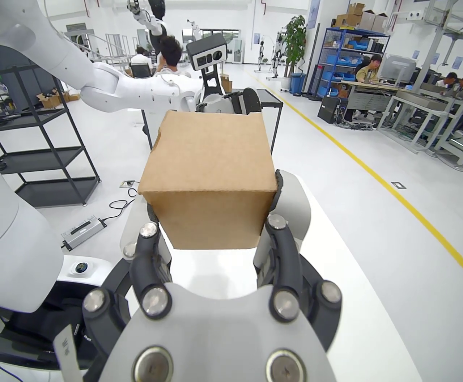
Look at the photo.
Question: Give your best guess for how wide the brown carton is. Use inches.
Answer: 3 inches

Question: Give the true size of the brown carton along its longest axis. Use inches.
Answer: 4 inches

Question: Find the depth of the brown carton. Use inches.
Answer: 4 inches

